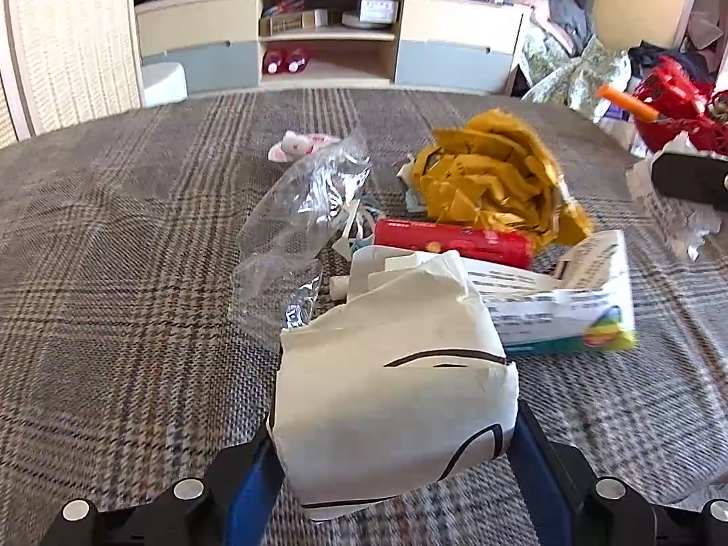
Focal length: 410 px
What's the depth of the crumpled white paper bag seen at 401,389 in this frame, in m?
0.090 m
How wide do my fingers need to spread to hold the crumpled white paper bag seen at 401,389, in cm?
5.8 cm
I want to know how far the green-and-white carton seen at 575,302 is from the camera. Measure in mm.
187 mm
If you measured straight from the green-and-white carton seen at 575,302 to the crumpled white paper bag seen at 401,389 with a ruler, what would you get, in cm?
13.0 cm
